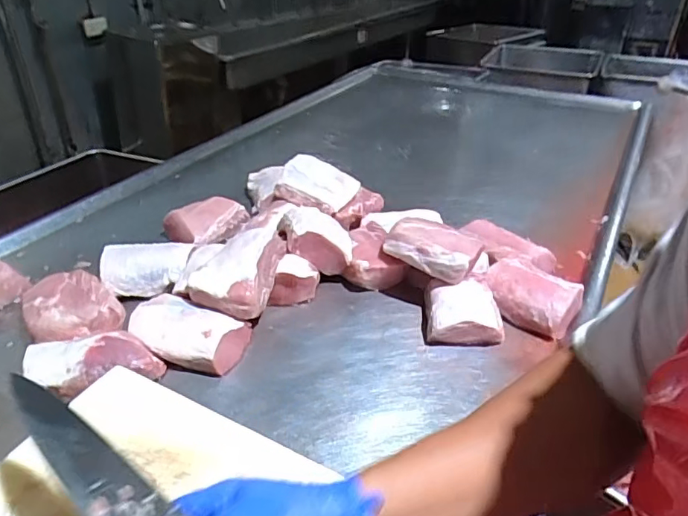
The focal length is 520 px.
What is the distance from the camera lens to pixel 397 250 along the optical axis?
0.953 meters

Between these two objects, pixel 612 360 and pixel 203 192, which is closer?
pixel 612 360

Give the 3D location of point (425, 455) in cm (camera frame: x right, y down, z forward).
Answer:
(5.4, 13.1, 34.9)

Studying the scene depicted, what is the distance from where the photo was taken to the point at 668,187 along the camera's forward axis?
2.423 metres

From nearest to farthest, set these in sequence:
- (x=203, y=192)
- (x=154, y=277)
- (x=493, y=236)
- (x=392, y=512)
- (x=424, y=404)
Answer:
(x=392, y=512) → (x=424, y=404) → (x=154, y=277) → (x=493, y=236) → (x=203, y=192)

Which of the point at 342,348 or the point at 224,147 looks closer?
the point at 342,348

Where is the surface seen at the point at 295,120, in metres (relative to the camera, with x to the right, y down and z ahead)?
(-0.183, -0.519, 1.965)

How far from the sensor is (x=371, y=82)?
2412mm

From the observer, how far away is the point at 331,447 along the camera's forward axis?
701 millimetres

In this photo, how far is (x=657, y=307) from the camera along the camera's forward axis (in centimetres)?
31.1

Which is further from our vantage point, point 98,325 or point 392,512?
point 98,325

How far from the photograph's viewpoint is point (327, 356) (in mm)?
844

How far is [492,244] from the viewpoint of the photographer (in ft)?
3.431

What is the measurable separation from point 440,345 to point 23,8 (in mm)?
2434

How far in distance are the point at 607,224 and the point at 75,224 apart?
1.260 m

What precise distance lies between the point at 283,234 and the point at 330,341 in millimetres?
271

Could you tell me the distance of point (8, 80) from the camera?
7.579 feet

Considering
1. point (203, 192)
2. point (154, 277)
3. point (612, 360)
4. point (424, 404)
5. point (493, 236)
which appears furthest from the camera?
point (203, 192)

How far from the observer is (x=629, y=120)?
2.194 metres

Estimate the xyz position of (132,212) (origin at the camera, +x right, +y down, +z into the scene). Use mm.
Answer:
(-546, -116, 1330)

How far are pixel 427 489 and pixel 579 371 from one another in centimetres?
14.3

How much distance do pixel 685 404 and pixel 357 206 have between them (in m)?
0.952

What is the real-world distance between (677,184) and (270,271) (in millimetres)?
2249
